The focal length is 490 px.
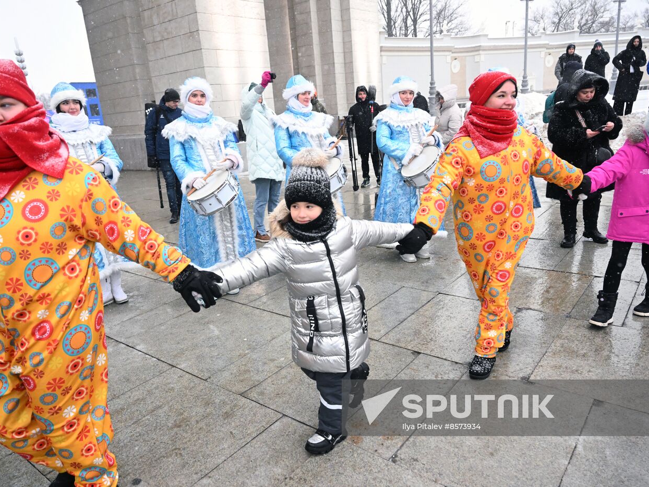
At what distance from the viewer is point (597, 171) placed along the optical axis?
3.46m

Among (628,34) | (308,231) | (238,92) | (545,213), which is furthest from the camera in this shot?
(628,34)

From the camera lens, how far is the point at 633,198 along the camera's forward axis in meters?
3.55

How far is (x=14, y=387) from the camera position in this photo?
1.99m

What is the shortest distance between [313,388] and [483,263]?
4.50 feet

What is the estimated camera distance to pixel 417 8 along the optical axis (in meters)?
48.9

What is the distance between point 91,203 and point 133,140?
14.1 meters

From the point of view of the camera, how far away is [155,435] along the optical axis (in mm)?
2845

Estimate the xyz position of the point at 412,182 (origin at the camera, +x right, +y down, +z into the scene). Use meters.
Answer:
(0.90, -0.62, 4.98)

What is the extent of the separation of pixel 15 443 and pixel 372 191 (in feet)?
26.4

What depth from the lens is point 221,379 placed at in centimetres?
340

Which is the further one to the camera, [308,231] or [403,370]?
[403,370]

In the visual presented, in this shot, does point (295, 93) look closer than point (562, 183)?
No

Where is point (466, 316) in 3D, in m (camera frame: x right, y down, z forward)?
(1.18, 0.61, 4.06)

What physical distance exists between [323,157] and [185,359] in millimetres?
2070

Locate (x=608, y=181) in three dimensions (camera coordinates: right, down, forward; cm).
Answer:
(200, -43, 346)

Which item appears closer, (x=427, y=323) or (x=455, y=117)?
(x=427, y=323)

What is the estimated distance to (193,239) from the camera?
486 centimetres

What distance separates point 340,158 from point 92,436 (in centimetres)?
378

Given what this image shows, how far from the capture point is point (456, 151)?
297 cm

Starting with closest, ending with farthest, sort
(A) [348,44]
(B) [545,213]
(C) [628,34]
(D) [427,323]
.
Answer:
1. (D) [427,323]
2. (B) [545,213]
3. (A) [348,44]
4. (C) [628,34]

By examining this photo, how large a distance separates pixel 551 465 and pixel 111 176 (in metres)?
4.05

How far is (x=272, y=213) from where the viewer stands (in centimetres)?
253
